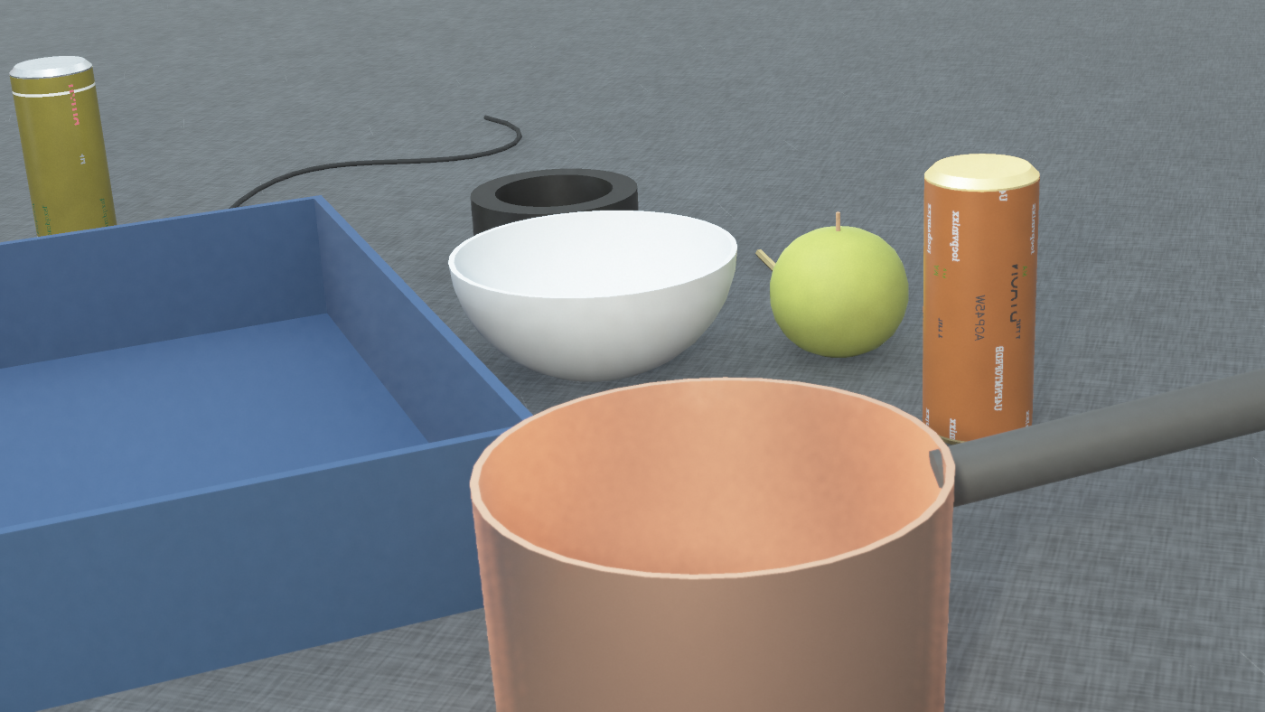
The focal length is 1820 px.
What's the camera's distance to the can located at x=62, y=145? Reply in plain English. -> 47.2 in from the camera.
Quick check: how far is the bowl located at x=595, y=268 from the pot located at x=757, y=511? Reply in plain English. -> Estimated: 14.1 in.
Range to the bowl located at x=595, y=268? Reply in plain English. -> 42.0 in, roughly.
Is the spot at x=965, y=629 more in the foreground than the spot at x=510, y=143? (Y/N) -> Y
